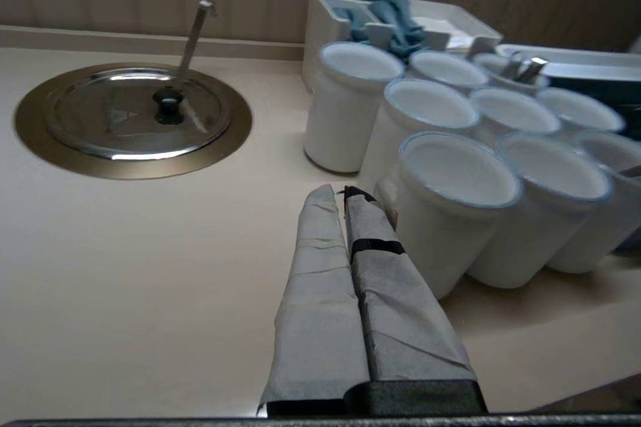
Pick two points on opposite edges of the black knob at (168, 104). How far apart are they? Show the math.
Real span ~ 5.0 cm
Endpoints: (168, 88), (168, 124)
Apparent span = 124 - 88 = 36 px
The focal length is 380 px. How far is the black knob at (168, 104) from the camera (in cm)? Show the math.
Depth = focal length * real span / apparent span = 380 * 5.0 / 36 = 52.8 cm
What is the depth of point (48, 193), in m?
0.382
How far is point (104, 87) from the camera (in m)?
0.525
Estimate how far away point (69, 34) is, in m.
0.568
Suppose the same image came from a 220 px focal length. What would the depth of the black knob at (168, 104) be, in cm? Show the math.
Depth = focal length * real span / apparent span = 220 * 5.0 / 36 = 30.6 cm
